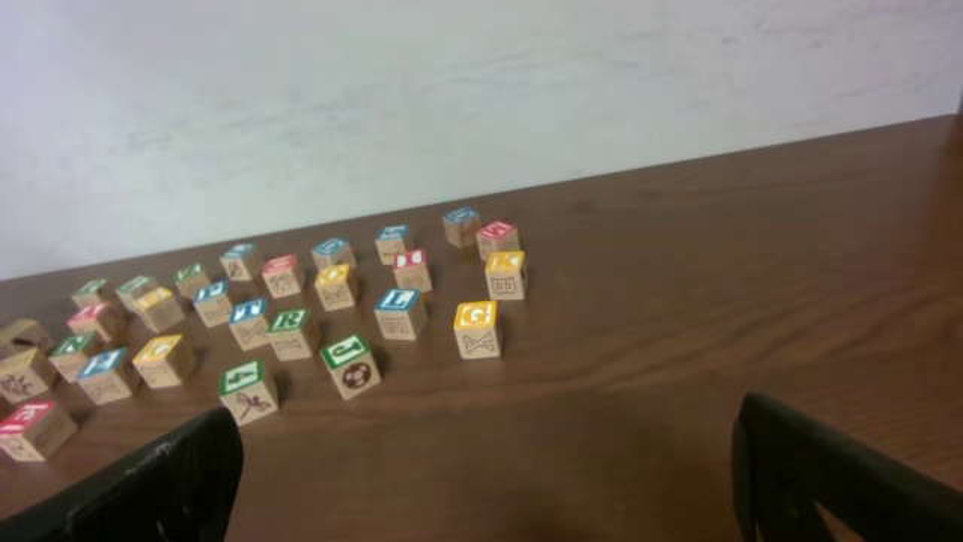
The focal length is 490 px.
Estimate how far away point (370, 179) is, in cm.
61.1
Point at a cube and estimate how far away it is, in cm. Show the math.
Pixel: (349, 360)
Edge pixels: (341, 342), (363, 391)
Size in the image = √((363 - 341)² + (391 - 342)²) = 54 px
True size ≈ 3.9 cm
Distance from the camera = focal length · true size / size in the image = 490 · 3.9 / 54 = 35.4 cm
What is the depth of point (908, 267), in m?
0.354
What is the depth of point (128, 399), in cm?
39.8
